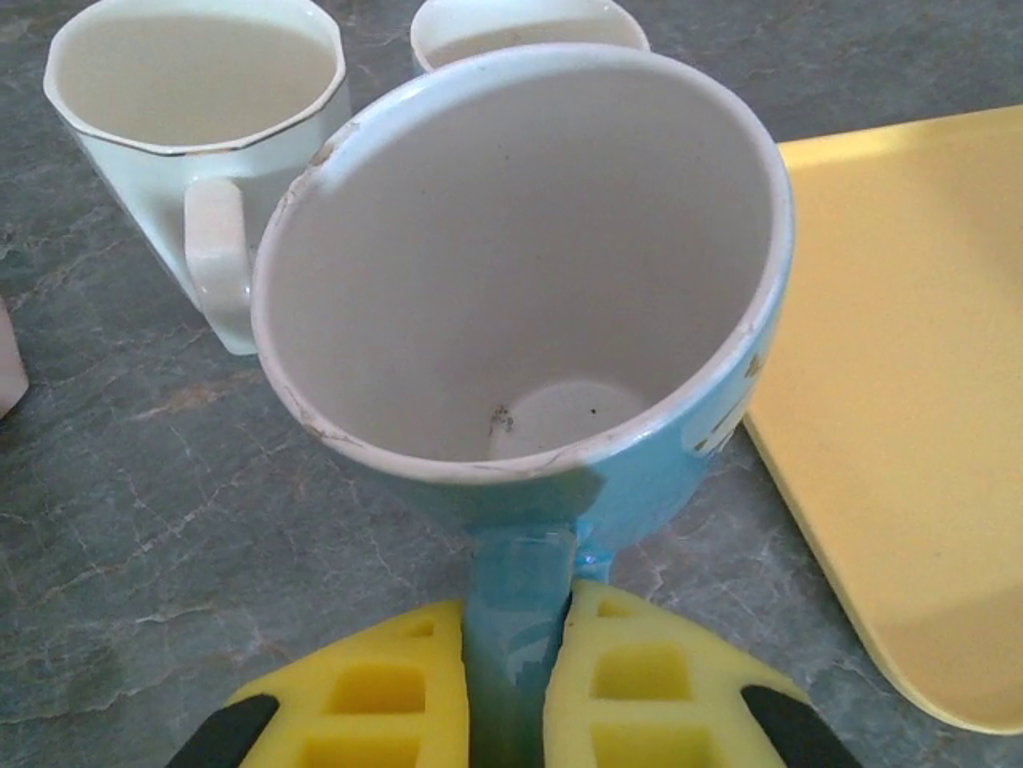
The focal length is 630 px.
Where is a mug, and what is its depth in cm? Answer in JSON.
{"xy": [197, 103], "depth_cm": 20.8}
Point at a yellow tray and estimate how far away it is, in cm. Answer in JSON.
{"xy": [886, 420], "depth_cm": 26.5}
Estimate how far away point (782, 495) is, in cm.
24.2
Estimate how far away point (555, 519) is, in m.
0.080
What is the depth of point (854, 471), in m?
0.251
